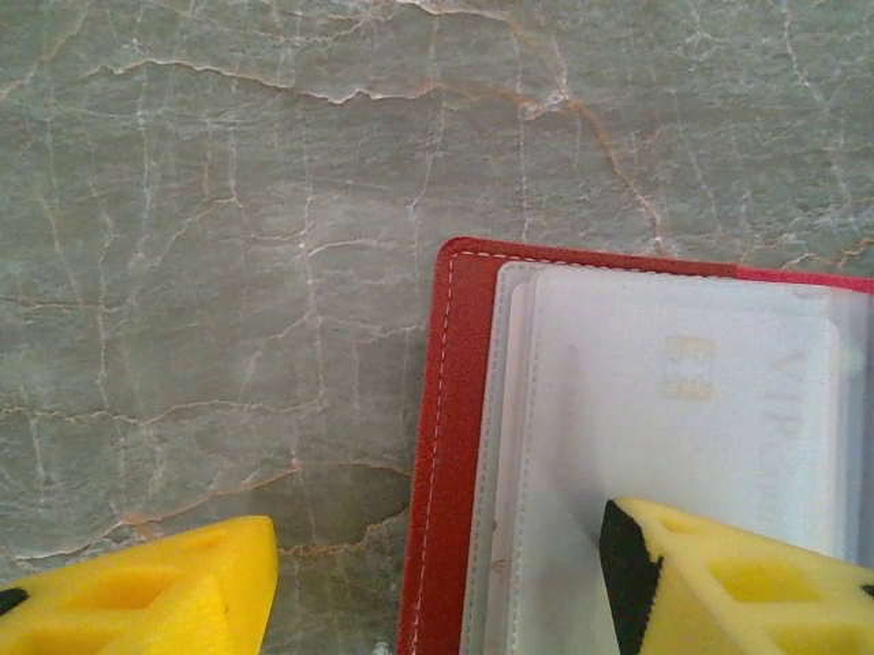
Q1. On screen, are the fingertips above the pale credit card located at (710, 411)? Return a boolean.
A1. False.

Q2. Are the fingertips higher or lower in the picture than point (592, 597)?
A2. In the picture, the fingertips appear higher than point (592, 597).

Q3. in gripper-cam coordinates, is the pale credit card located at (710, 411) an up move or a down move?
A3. Up from the camera's view.

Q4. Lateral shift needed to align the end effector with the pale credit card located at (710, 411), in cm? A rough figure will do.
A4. 5 cm to the right or so.

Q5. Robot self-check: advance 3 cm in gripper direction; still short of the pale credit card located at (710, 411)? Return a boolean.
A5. false

